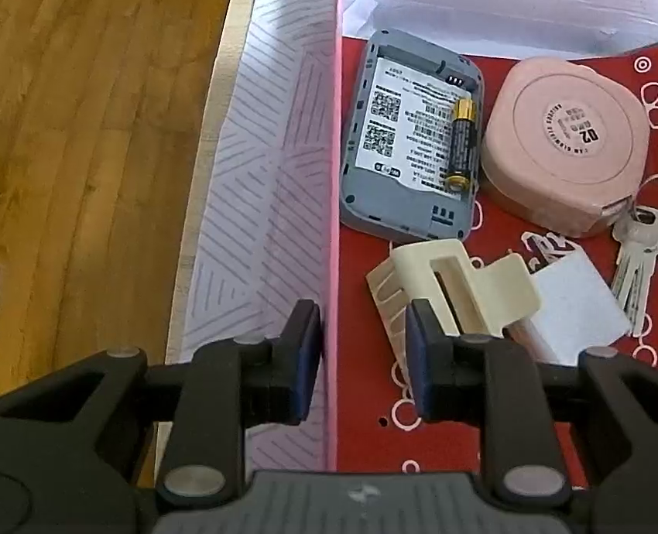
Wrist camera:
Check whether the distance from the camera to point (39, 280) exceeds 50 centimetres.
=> Yes
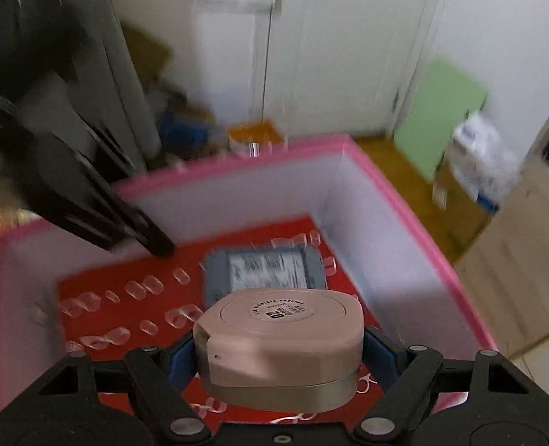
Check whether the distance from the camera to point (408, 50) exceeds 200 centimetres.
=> No
